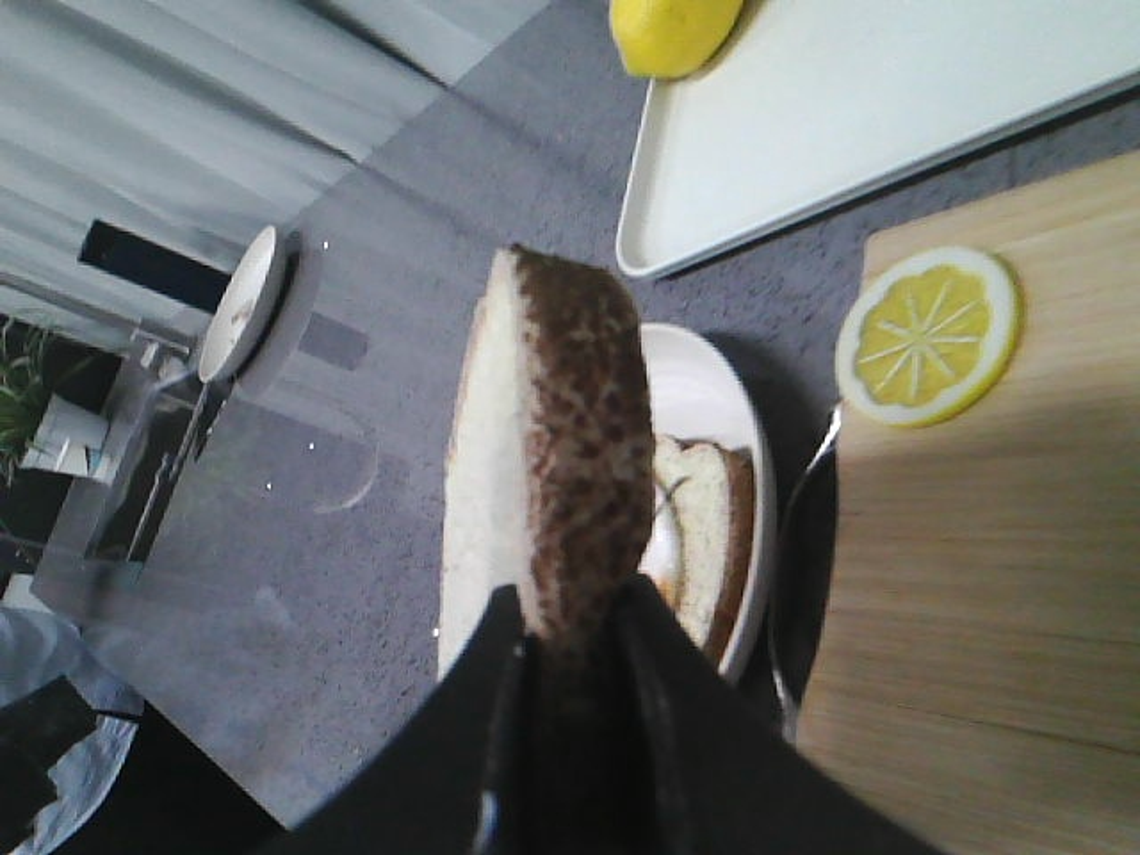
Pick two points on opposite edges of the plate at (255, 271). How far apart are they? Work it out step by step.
Actual size ≈ 19.5 cm
Edge pixels: (212, 380), (279, 236)
Size in the image = √((279 − 212)² + (380 − 236)²) = 159 px
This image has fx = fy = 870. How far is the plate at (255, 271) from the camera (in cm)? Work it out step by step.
Depth = focal length × actual size / size in the image = 870 × 19.5 / 159 = 106.7 cm
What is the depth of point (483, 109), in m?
0.743
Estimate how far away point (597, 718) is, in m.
0.100
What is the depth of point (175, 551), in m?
1.007
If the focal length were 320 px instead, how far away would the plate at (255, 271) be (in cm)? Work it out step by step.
Depth = focal length × actual size / size in the image = 320 × 19.5 / 159 = 39.2 cm
